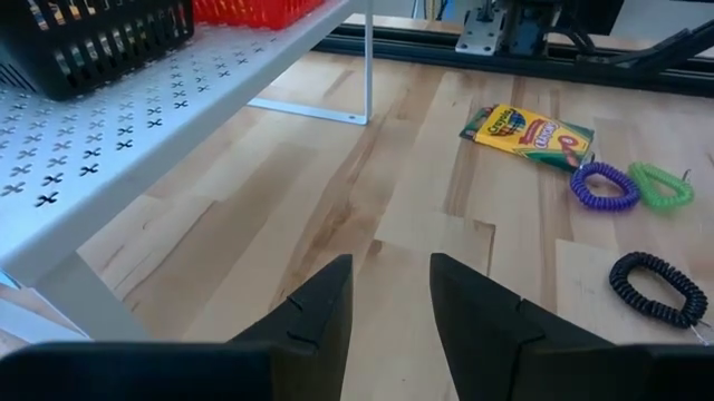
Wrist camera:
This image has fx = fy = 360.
[INFO] lateral correction for the basket at (75, 42): left by 13.1 cm
[INFO] the yellow-and-green crayon box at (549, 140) side-to-side offset from the jaws: right by 17.0 cm
